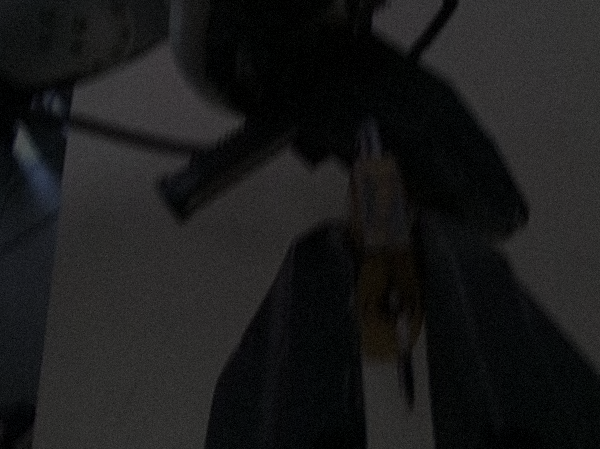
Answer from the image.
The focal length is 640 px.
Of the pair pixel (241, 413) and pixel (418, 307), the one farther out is pixel (418, 307).
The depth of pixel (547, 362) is 6.6 centimeters.
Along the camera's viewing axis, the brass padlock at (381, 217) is 9.3 centimeters out.
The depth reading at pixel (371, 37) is 17.9 centimeters.
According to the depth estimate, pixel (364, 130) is 12.9 centimeters from the camera.
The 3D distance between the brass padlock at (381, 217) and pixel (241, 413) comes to 3.9 centimeters.
